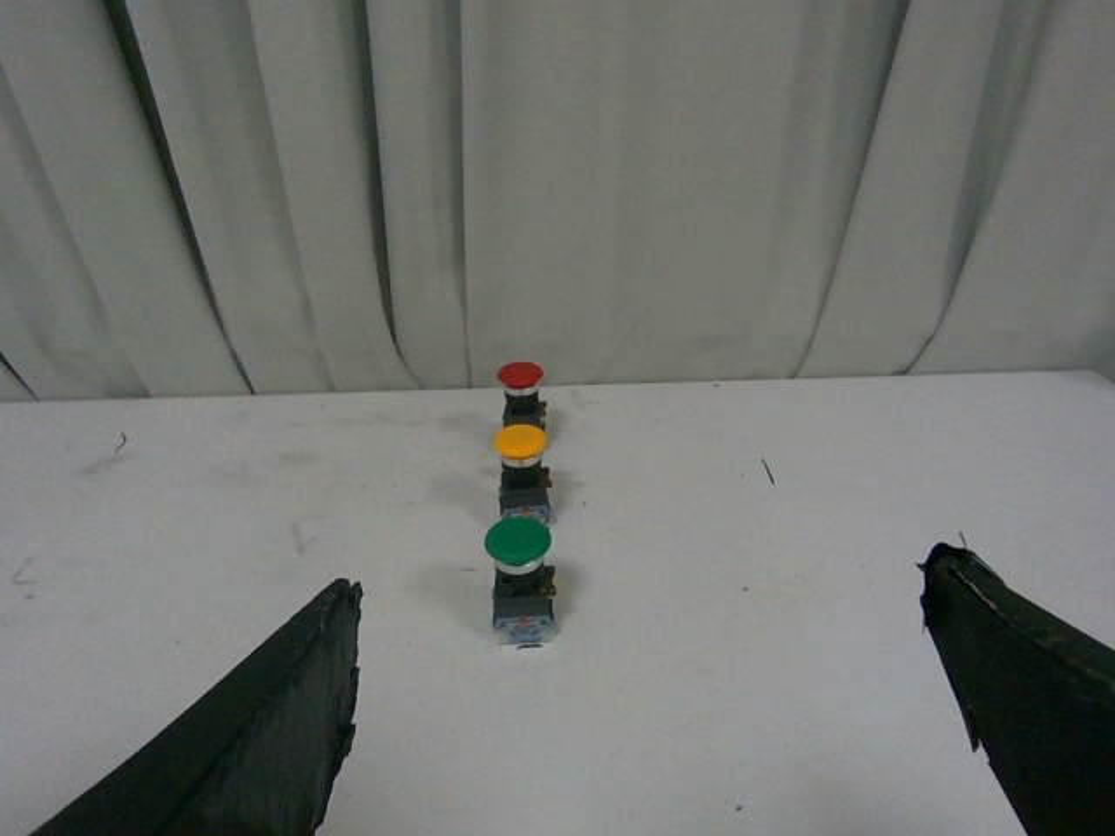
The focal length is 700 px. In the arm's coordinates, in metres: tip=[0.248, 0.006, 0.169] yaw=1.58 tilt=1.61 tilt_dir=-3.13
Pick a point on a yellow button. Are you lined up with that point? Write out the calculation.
Yellow button: pixel (520, 467)
Going straight down, the gripper lands: below the image
Gap right in the image ≈ -0.043 m
Gap up in the image ≈ 0.335 m
Image right, in the arm's axes = (cos(yaw), sin(yaw)) = (cos(1.58), sin(1.58)) = (-0.009, 1.000)
Image up, in the arm's axes = (-sin(yaw), cos(yaw)) = (-1.000, -0.009)
Move = gap right * image right + gap up * image up = -0.043 * (-0.009, 1.000) + 0.335 * (-1.000, -0.009) = (-0.335, -0.046) m
Goal = tip + move = (0.248, 0.006) + (-0.335, -0.046) = (-0.087, -0.040) m
Length of the move = sqrt((-0.335)^2 + (-0.046)^2) = 0.338 m
Lined up (within 0.02 m)? 0.338 >= 0.02, so no
